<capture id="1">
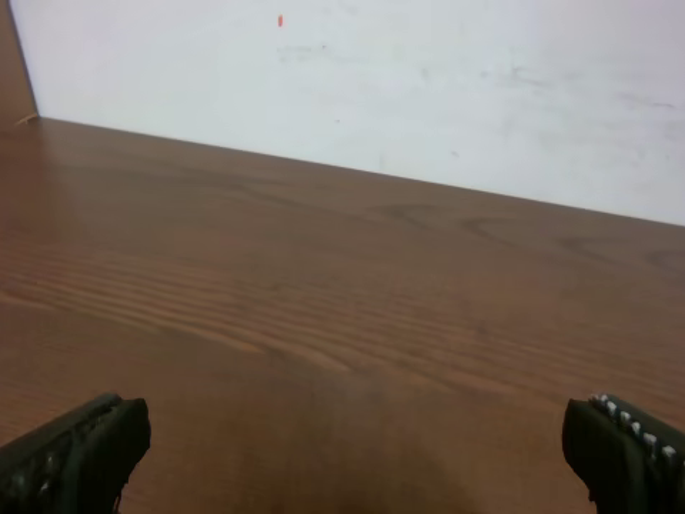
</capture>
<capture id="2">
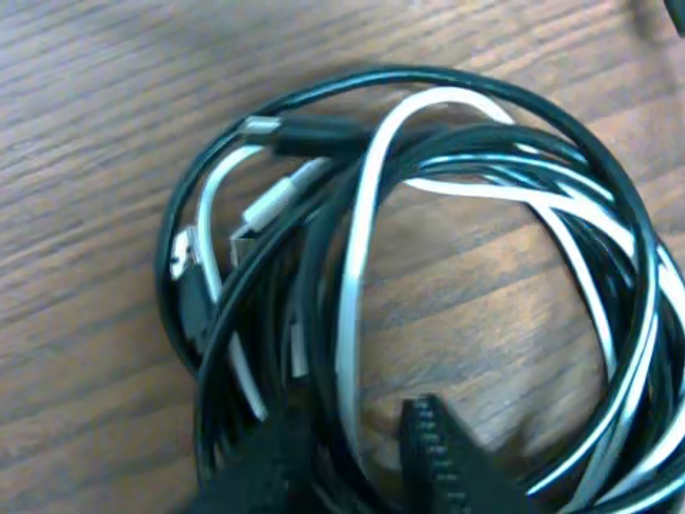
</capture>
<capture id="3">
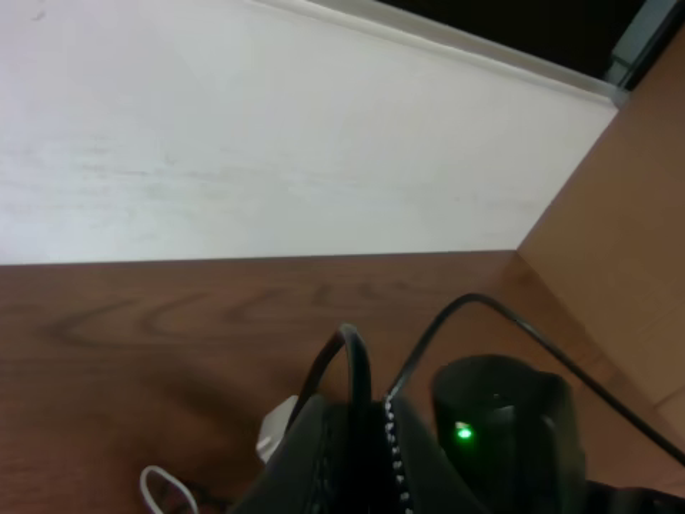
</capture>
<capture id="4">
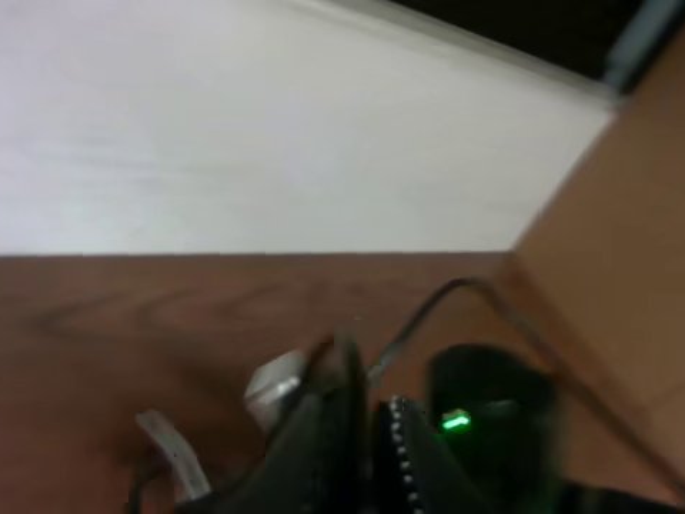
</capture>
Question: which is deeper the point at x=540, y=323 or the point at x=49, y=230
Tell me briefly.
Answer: Farther: the point at x=540, y=323

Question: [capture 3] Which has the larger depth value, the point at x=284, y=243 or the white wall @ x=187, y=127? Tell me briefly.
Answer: The point at x=284, y=243 is deeper.

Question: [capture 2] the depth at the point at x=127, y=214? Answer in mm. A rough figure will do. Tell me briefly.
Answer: 136 millimeters or so.

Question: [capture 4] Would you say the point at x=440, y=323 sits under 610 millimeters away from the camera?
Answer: No.

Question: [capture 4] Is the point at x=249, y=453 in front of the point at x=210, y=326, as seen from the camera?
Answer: Yes.

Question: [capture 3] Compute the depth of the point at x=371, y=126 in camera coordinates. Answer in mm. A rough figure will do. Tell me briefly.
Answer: That's 620 millimeters.

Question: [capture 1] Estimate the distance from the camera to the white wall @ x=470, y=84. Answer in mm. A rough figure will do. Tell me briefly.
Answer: It's about 532 millimeters away.

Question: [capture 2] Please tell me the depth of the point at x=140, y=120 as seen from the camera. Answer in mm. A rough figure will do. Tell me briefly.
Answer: Looks like 143 millimeters.

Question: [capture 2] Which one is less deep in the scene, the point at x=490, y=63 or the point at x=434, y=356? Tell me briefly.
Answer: The point at x=434, y=356 is closest.

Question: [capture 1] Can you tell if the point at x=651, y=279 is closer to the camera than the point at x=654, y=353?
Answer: No.

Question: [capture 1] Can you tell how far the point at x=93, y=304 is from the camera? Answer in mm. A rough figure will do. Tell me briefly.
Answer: About 351 millimeters.

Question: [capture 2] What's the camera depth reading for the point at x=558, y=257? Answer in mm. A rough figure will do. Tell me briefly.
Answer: Estimated at 136 millimeters.

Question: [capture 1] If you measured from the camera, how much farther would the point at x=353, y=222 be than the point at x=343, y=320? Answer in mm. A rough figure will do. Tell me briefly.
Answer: 132 millimeters farther.

